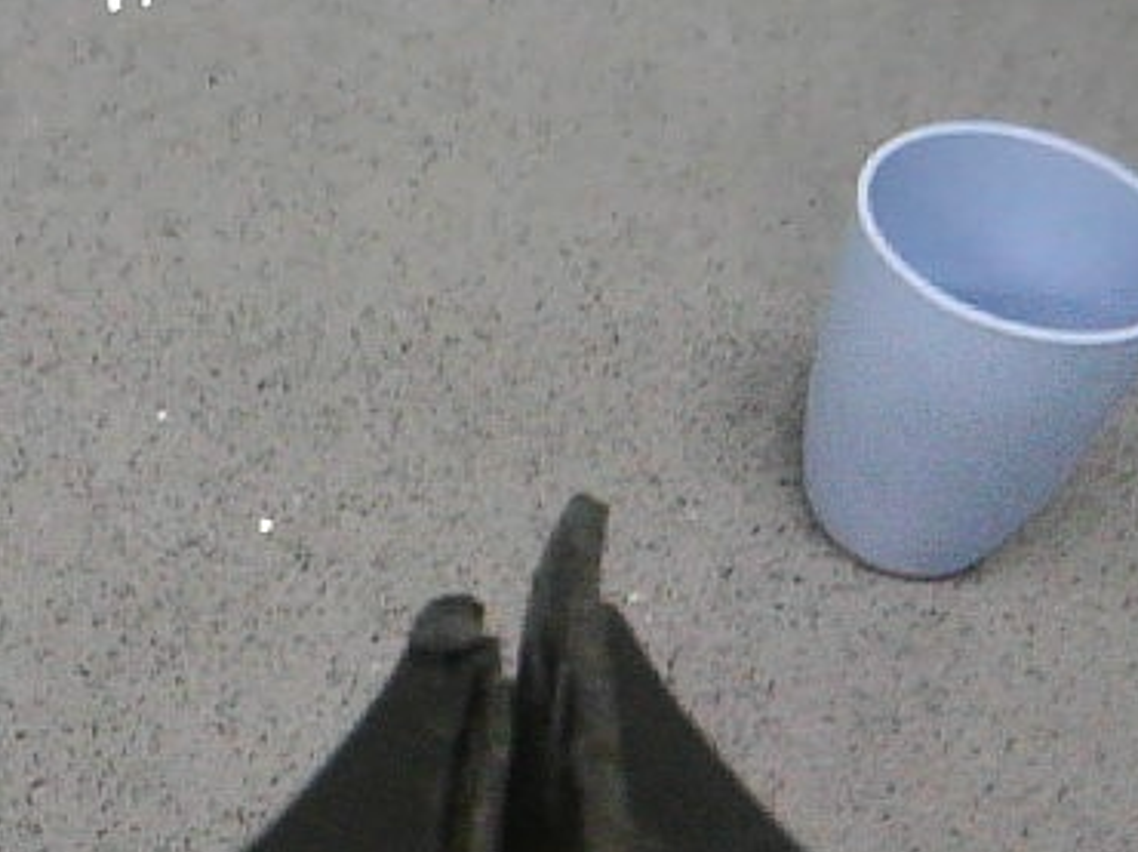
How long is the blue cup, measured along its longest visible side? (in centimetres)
12 cm
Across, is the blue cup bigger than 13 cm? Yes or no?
No
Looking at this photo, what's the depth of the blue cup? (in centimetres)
40 cm
